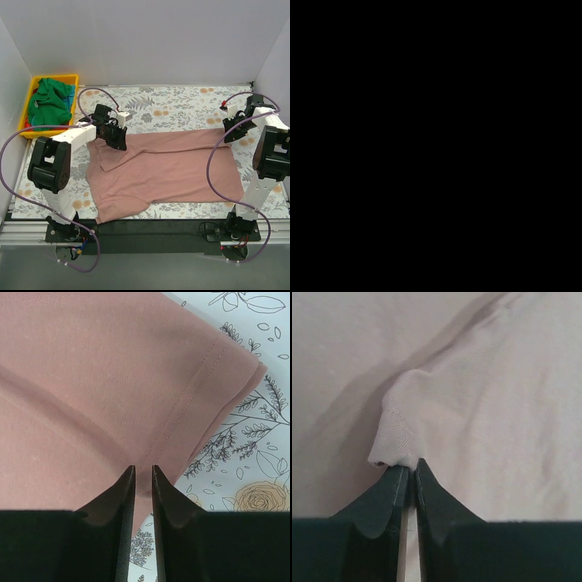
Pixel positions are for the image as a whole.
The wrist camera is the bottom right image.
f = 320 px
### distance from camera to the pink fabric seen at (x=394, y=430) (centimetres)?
16 centimetres.

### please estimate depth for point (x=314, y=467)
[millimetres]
I'd estimate 163 millimetres.

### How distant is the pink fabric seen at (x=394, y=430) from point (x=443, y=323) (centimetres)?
7 centimetres or so.

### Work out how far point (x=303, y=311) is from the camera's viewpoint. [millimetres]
Maybe 142 millimetres.

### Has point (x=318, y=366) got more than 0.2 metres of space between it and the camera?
No.

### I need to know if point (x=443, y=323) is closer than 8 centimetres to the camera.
No.

